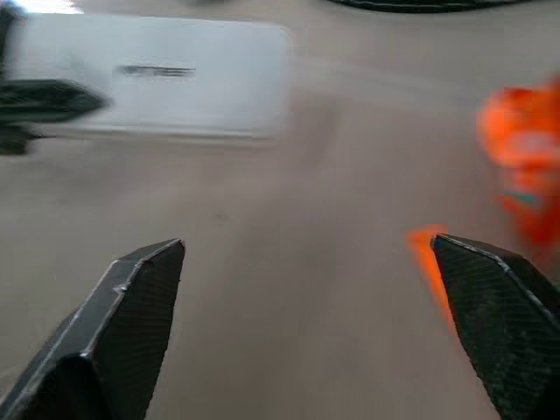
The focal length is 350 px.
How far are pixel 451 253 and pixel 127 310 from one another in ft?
0.261

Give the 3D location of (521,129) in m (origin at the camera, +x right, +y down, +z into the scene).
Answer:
(0.159, -0.052, 0.221)

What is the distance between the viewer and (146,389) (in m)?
0.070

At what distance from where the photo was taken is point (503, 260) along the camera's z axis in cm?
7.2

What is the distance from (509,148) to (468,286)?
186 mm

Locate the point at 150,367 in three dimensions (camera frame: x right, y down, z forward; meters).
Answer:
(-0.026, 0.033, 0.073)

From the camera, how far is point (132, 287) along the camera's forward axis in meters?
0.068

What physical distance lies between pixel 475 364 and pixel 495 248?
0.027 m

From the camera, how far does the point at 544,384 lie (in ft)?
0.197

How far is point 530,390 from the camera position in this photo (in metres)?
0.062

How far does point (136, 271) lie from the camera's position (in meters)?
0.071

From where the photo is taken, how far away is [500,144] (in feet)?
0.751

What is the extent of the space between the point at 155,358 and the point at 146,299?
1.4cm

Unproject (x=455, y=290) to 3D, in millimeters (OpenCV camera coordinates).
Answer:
(47, 21, 89)

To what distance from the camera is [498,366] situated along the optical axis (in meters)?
0.071

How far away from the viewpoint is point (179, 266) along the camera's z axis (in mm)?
96
